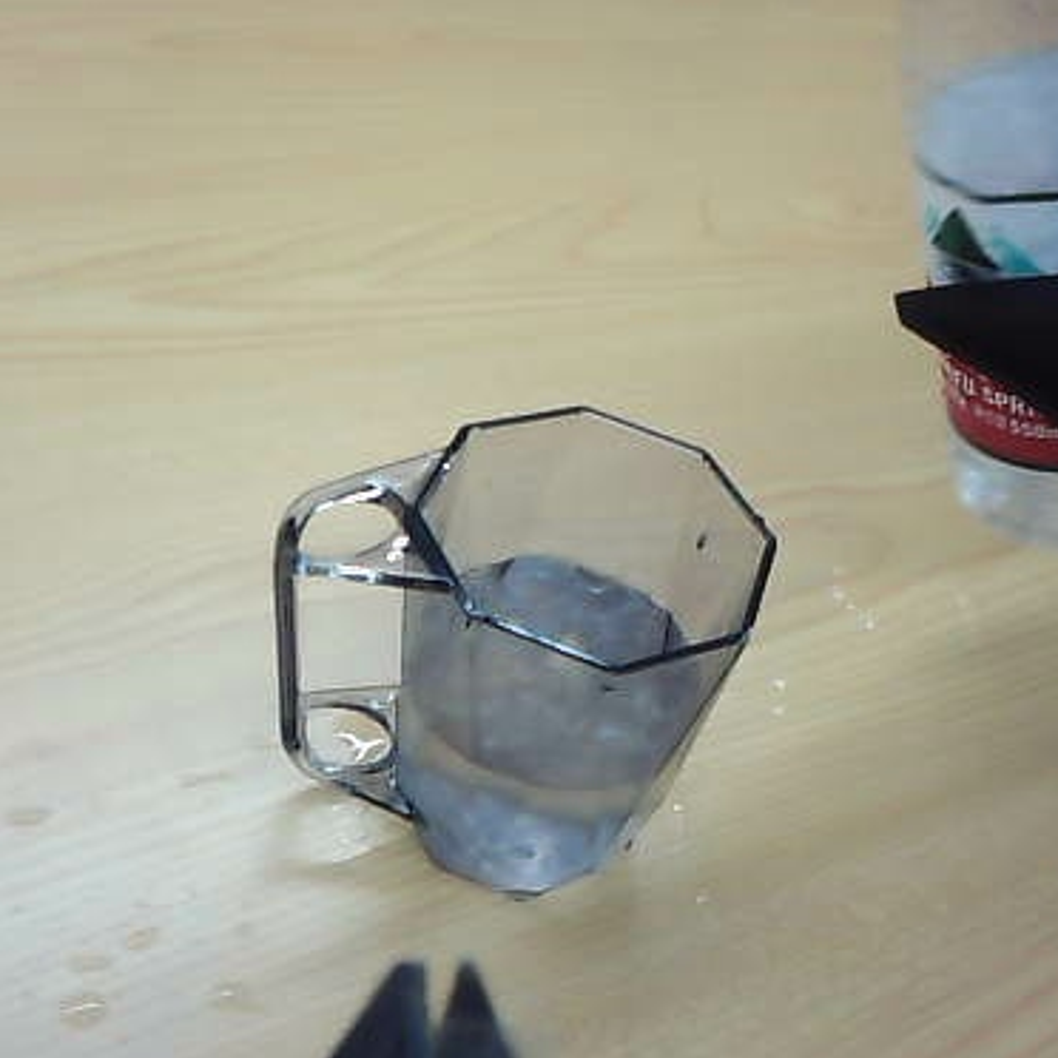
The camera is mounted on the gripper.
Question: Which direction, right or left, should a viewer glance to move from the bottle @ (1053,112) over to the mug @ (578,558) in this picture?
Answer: left

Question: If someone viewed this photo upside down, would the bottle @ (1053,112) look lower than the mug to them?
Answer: yes

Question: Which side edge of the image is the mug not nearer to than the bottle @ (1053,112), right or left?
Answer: right

